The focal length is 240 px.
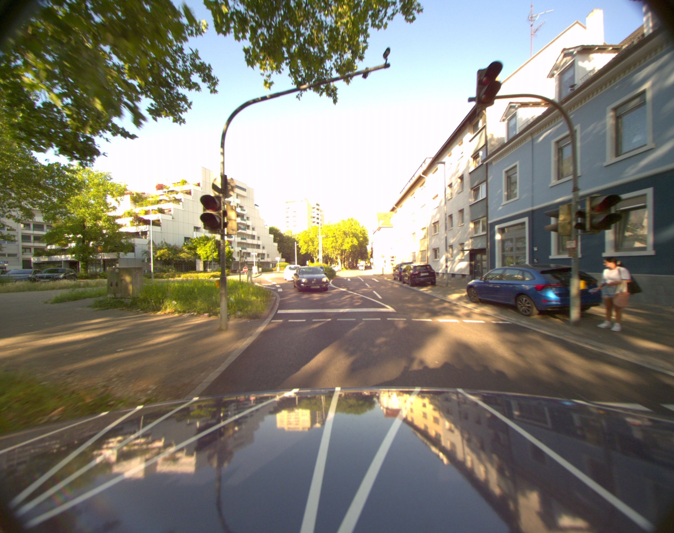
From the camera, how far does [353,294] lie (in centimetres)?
1319

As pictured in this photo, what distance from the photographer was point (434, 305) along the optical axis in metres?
10.2

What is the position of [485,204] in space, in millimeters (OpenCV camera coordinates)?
(9997, -4375, 16108)

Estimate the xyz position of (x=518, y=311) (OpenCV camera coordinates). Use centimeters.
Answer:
(550, 130, 725)

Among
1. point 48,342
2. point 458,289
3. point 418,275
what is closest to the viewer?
point 48,342

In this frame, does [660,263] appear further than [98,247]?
No

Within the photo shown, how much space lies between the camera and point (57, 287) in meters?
16.1

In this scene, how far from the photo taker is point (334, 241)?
62.4 m

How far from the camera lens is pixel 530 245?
1209 centimetres

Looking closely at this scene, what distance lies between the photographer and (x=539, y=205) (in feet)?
37.9

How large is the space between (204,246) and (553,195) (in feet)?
178

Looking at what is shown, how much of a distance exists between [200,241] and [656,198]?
58273 millimetres

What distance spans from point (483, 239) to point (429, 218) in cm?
1105

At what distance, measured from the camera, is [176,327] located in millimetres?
6482

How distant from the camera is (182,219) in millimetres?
52604

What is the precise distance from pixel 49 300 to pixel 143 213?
4888 cm

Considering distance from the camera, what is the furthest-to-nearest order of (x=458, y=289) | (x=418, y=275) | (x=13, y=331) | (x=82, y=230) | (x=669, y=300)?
(x=82, y=230), (x=418, y=275), (x=458, y=289), (x=669, y=300), (x=13, y=331)

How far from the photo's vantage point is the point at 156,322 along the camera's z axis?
693 centimetres

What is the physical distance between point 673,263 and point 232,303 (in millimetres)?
13785

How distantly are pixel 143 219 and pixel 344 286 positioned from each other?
48855mm

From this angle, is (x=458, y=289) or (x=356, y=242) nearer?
(x=458, y=289)

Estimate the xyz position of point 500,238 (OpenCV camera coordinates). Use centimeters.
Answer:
(1009, -192, 1468)

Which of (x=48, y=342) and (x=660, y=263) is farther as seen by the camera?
(x=660, y=263)
